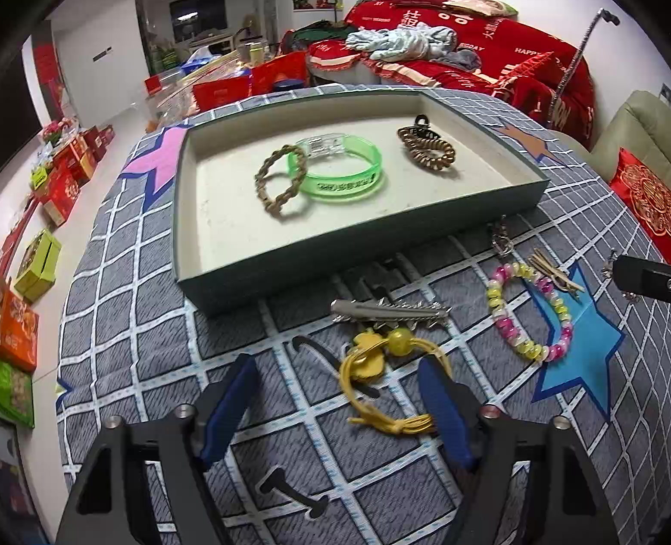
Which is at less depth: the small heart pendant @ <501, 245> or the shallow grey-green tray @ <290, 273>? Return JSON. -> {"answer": "shallow grey-green tray"}
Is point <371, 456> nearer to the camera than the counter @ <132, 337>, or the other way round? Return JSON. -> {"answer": "point <371, 456>"}
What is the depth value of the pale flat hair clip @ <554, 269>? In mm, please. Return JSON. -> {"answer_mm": 155}
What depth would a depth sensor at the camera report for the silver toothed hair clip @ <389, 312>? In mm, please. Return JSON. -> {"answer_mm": 131}
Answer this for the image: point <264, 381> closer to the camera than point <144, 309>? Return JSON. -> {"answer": true}
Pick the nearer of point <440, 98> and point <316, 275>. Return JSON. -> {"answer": "point <316, 275>"}
